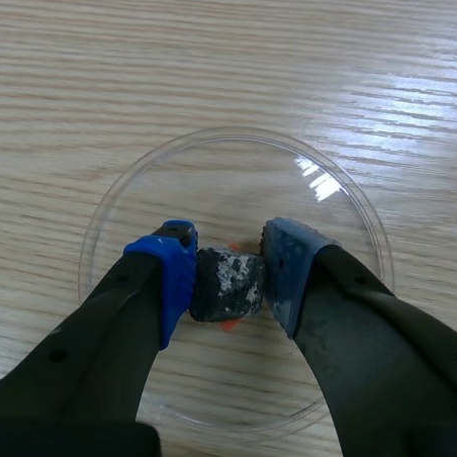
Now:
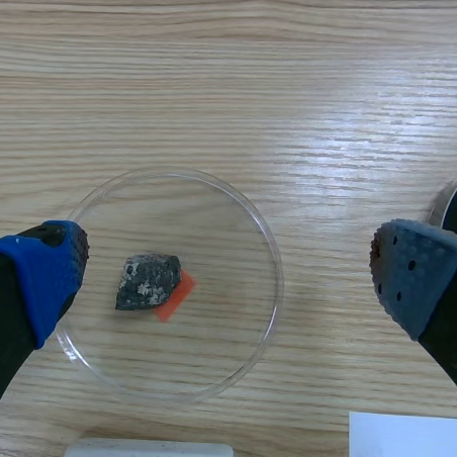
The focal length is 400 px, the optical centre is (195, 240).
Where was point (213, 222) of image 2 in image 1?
[305, 210]
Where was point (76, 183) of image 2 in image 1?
[126, 139]
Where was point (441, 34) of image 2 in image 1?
out of view
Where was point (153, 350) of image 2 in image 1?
[212, 366]
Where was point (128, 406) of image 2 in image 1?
[175, 431]
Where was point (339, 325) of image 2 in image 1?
hidden
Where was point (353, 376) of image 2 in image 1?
out of view
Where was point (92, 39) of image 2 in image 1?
out of view
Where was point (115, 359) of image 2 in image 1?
[163, 372]
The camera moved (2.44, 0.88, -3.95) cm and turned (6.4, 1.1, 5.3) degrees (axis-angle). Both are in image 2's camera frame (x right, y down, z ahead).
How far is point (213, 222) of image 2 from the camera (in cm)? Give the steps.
Same point in image 1: (305, 210)
Lens distortion: small
Corrected for the turn = (305, 210) rotated by (-6.4, -1.1, -5.3) degrees = (295, 245)
Disparity in x = 295 − 213 = 82 px
Pixels from centre = 295 − 195 = 100 px
Depth = (focal length × move right − pixels from centre × move ahead) ÷ disparity = (400 × 2.44 − 100 × (-3.95)) ÷ 82 = (976 − (-395)) ÷ 82 = 1371 ÷ 82 = 16.7 cm
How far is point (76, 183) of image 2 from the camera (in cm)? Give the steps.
Same point in image 1: (126, 139)
Lens distortion: small
Corrected for the turn = (126, 139) rotated by (-6.4, -1.1, -5.3) degrees = (113, 192)
Disparity in x = 113 − 76 = 37 px
Pixels from centre = 113 − 195 = -82 px
Depth = (focal length × move right − pixels from centre × move ahead) ÷ disparity = (400 × 2.44 − (-82) × (-3.95)) ÷ 37 = (976 − 323.9) ÷ 37 = 652.1 ÷ 37 = 17.6 cm
